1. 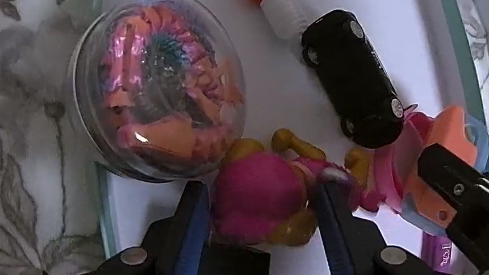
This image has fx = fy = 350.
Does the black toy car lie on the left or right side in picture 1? Right.
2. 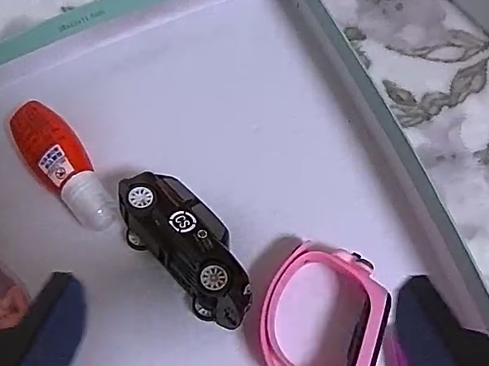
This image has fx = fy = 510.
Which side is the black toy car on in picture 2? Left.
